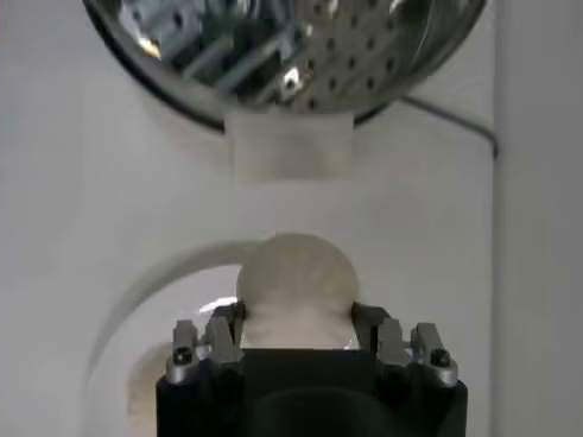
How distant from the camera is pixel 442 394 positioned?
14.1 centimetres

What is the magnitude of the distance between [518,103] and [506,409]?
379 millimetres

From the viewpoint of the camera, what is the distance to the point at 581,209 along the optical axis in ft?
1.357

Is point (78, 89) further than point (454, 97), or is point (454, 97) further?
point (454, 97)

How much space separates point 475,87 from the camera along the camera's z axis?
51.1 centimetres

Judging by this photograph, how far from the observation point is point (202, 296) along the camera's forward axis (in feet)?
1.335

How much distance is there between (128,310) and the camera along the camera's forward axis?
1.331ft

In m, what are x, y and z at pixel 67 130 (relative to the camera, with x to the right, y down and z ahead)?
(-0.241, -0.095, 0.408)

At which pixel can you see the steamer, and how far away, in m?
[287,54], 0.306 m

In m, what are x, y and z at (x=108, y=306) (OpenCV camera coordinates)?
(-0.193, 0.093, 0.402)

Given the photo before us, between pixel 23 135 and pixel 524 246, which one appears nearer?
pixel 23 135

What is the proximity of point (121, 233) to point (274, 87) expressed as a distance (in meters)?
0.233

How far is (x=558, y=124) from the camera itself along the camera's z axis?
44.4 cm

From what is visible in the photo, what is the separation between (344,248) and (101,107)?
31.5cm

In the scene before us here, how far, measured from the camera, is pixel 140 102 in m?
0.426

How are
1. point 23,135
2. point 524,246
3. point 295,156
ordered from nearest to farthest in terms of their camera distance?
point 295,156
point 23,135
point 524,246

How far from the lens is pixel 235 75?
29.6 cm

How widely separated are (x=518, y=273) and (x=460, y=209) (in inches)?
4.13
